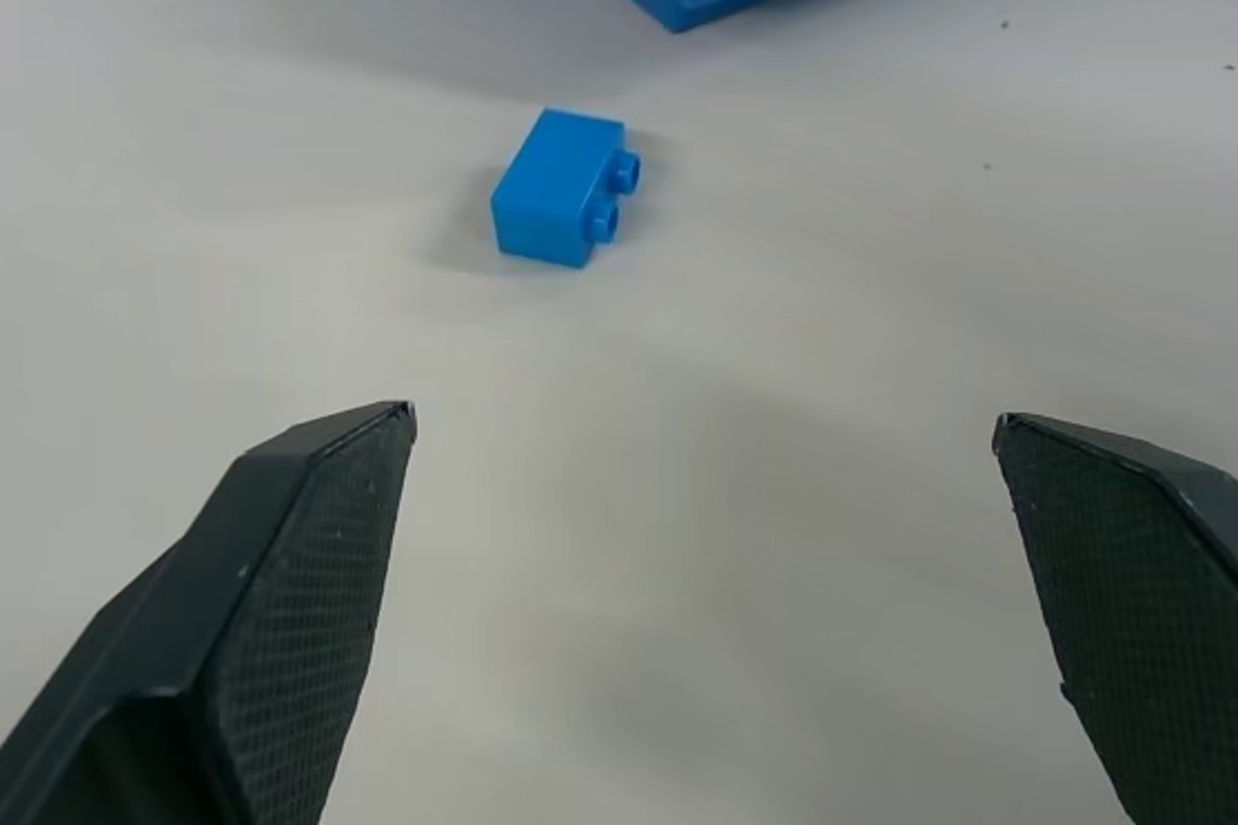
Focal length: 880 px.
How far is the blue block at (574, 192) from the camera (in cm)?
19.6
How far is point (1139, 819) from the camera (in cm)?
7.3
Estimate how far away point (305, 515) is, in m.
0.071
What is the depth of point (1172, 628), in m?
0.069
